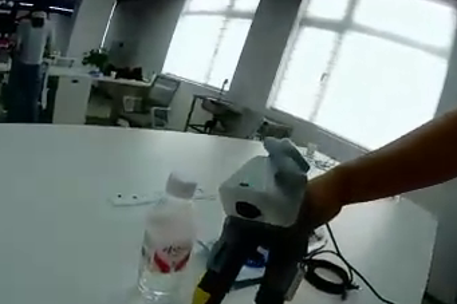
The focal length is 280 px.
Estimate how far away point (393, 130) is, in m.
2.27
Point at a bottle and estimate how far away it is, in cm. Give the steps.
Pixel: (170, 228)
Endpoints: (145, 234), (194, 242)
Span in the image = √((194 − 145)² + (242 − 234)²) = 50 px
Actual span ≈ 5.8 cm
Distance from the camera = focal length × actual span ÷ span in the image = 280 × 5.8 ÷ 50 = 32.5 cm
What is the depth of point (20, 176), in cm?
49.2
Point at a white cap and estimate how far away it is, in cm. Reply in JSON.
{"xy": [180, 188], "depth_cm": 29.3}
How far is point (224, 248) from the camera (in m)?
0.29
